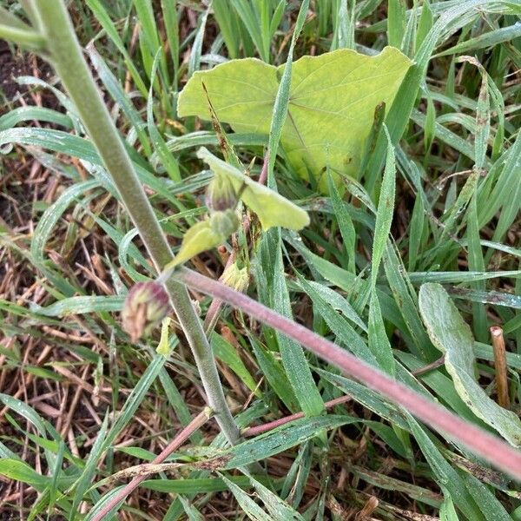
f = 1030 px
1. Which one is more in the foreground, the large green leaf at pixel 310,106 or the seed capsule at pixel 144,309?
The seed capsule
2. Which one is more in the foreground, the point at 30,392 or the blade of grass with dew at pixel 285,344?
The blade of grass with dew at pixel 285,344
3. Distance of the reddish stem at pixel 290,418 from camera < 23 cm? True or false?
False
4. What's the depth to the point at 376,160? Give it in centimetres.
54.5 cm
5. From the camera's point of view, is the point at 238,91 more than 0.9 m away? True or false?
False
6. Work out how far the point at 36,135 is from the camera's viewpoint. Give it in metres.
0.545 m
